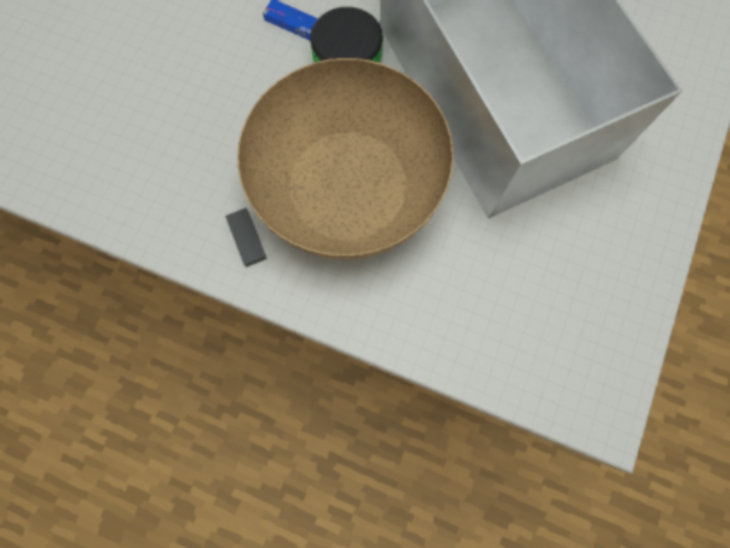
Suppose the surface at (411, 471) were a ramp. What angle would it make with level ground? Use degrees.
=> 0
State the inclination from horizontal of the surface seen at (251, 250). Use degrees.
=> 1
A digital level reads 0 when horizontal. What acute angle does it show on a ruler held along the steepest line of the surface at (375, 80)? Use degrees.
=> 74
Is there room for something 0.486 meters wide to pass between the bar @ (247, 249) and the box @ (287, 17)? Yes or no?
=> No
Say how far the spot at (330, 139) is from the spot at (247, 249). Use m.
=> 0.160
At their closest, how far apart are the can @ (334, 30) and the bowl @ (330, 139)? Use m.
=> 0.035
